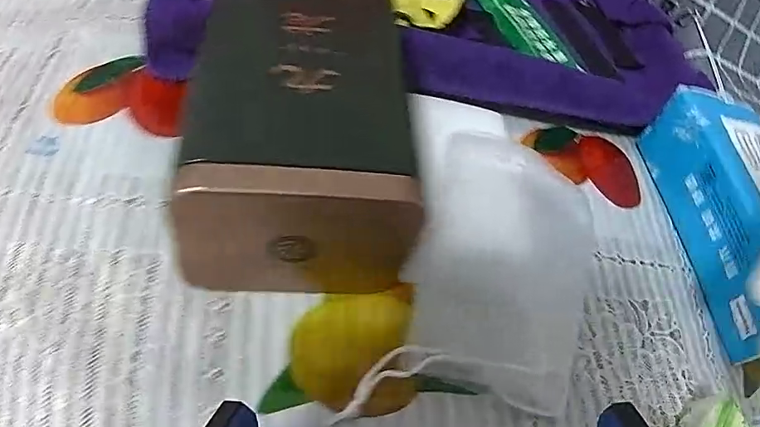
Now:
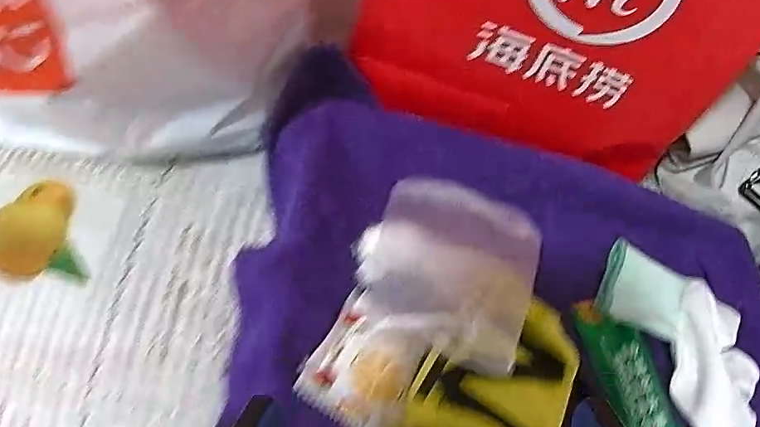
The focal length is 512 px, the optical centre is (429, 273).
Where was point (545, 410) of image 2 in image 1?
[440, 4]
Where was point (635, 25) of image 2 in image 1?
out of view
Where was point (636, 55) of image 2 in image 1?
out of view
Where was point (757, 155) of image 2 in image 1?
out of view
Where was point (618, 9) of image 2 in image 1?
out of view
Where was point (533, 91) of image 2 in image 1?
out of view
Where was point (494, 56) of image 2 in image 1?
out of view
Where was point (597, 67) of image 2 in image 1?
out of view
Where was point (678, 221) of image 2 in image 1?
out of view
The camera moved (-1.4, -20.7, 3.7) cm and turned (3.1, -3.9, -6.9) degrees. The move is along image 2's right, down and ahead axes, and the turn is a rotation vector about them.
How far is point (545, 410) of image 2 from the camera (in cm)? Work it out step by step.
Same point in image 1: (440, 4)
Lens distortion: too large to triangulate
Depth by eye ≈ 24.0 cm
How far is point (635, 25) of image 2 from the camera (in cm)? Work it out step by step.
Same point in image 1: out of view, so can't triangulate
Depth by eye ≈ 23.7 cm
